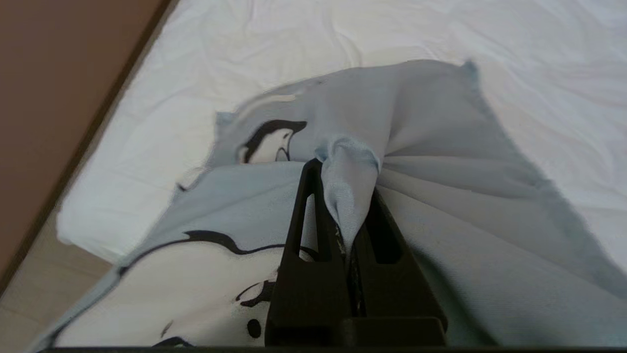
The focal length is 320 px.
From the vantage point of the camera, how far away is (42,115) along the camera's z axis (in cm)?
130.0

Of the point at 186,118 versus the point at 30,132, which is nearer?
the point at 186,118

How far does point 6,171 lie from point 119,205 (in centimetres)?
97.8

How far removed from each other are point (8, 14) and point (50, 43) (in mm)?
150

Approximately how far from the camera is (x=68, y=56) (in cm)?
135.9

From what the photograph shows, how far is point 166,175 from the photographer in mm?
642

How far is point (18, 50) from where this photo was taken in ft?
3.91

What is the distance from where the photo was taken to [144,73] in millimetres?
777

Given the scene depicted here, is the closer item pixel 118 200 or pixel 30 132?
pixel 118 200

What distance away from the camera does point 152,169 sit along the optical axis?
65.5cm

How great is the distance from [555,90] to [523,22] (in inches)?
7.15

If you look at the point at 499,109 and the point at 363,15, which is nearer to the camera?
the point at 499,109

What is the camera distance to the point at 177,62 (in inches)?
30.51

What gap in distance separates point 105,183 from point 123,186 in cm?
4.8

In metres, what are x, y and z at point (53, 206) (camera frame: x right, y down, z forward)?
(-1.142, 0.130, 1.394)

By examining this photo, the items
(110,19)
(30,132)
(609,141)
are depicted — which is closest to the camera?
(609,141)

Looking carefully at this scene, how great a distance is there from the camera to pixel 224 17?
32.17 inches

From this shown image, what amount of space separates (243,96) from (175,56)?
240 mm

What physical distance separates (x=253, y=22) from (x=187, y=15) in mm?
199

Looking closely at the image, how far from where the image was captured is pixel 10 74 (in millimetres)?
1178

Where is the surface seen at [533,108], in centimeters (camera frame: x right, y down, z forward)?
(39.7, -12.2, 57.9)

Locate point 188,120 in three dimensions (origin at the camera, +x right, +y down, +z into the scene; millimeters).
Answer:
(-270, -121, 692)

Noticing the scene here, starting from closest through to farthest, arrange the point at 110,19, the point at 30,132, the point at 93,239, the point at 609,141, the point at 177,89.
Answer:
the point at 609,141 < the point at 93,239 < the point at 177,89 < the point at 30,132 < the point at 110,19
